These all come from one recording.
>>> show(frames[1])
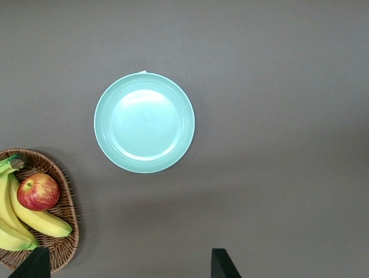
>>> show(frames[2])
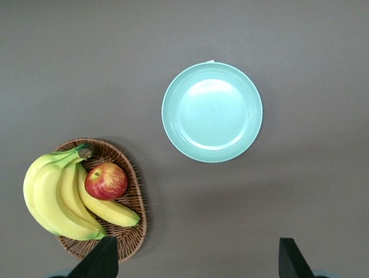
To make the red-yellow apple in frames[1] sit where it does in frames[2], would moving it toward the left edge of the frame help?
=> no
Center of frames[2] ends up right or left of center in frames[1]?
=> left
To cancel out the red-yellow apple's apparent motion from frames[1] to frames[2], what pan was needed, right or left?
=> right
